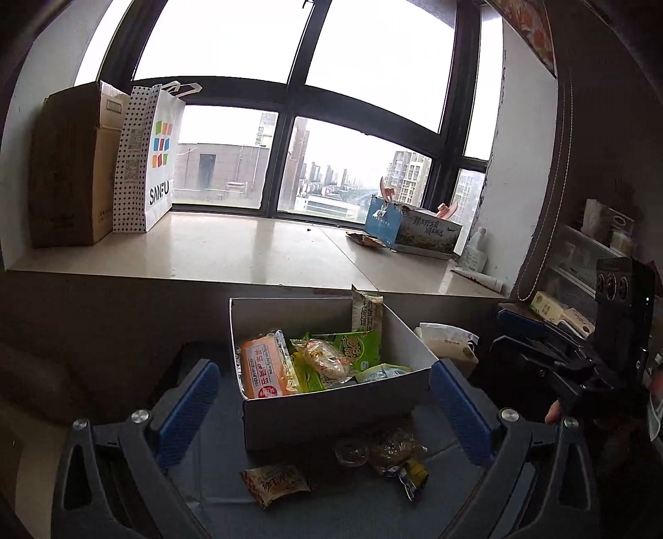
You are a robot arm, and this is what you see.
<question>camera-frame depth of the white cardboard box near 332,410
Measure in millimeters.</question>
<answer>287</answer>
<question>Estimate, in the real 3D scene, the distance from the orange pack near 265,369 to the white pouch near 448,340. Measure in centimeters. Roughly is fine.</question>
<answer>36</answer>
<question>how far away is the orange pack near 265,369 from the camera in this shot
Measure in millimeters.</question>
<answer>335</answer>
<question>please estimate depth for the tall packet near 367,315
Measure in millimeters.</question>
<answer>444</answer>
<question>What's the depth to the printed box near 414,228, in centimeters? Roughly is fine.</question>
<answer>83</answer>
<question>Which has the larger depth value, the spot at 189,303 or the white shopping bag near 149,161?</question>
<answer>white shopping bag near 149,161</answer>
